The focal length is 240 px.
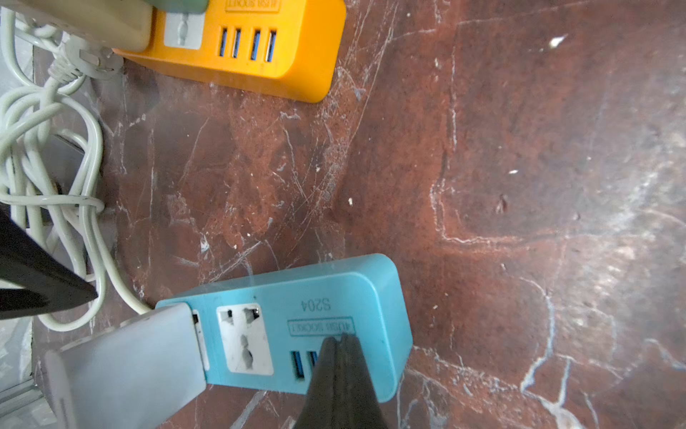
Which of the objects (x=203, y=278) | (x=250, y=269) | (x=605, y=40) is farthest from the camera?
(x=203, y=278)

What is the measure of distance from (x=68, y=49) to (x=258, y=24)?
0.641 feet

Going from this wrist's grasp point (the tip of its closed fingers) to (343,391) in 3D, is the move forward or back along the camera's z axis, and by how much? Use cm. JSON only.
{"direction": "back", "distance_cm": 2.7}

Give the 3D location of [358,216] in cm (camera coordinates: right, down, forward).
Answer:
(0.9, 0.1, 12.5)

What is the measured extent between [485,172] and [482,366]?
3.08 inches

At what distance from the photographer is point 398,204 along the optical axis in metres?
0.115

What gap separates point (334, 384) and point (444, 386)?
0.070 meters

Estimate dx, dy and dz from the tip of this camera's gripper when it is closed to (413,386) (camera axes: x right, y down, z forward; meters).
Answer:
(0.035, 0.029, 0.022)

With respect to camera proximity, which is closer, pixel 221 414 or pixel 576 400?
pixel 576 400

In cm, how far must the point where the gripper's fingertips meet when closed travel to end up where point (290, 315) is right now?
2.4

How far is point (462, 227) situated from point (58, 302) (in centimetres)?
20.0

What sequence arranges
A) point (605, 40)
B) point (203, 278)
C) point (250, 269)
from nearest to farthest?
1. point (605, 40)
2. point (250, 269)
3. point (203, 278)

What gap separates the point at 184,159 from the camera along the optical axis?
0.604 feet

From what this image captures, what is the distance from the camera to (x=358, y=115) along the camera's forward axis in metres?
0.121

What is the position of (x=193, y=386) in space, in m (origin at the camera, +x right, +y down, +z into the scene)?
(-0.079, 0.086, 0.127)

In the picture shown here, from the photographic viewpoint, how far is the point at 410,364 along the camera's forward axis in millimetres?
118

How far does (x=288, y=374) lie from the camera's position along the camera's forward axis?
0.104m

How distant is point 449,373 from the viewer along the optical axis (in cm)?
11.0

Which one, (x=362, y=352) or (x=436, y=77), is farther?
(x=436, y=77)

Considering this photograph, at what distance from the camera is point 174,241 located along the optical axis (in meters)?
0.197

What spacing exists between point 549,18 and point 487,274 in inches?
3.66

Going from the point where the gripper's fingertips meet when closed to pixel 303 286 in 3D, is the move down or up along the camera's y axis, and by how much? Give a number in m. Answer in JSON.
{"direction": "up", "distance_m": 0.023}

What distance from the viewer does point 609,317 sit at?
3.36 inches

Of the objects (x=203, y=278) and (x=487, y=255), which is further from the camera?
(x=203, y=278)

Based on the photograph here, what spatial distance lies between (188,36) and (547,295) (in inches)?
7.96

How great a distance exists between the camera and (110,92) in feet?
0.743

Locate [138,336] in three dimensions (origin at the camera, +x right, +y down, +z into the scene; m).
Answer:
(-0.094, 0.053, 0.111)
